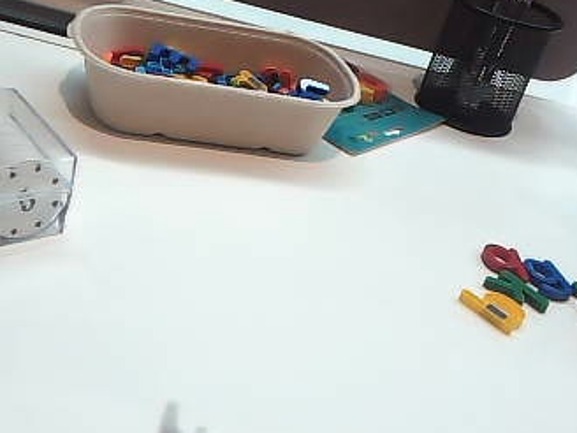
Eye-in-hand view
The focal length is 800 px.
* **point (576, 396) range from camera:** 40 centimetres.
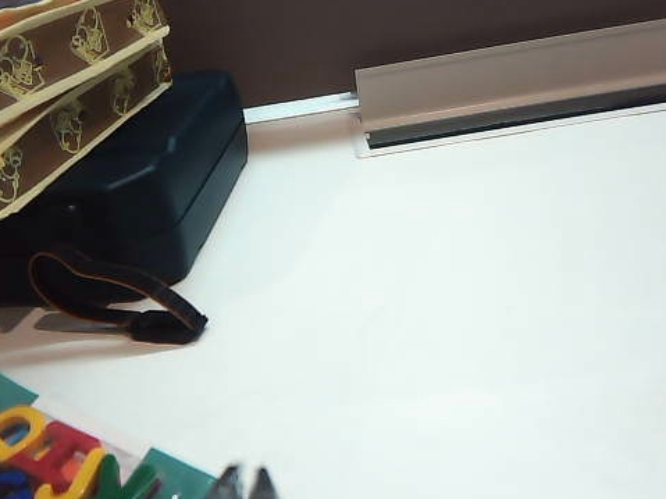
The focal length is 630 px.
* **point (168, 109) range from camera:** 52 centimetres.
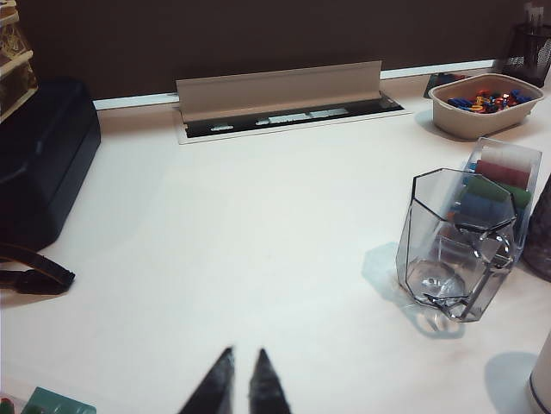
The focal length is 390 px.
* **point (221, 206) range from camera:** 46 centimetres.
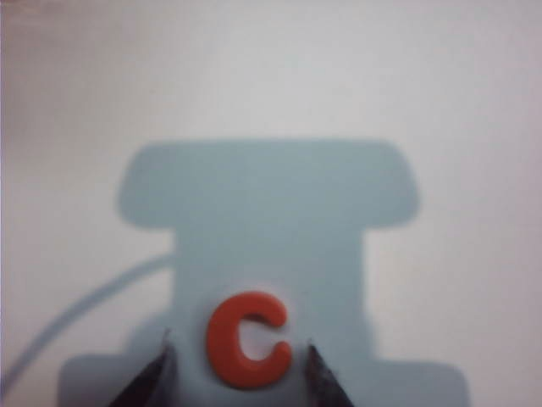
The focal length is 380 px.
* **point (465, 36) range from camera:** 10 centimetres.
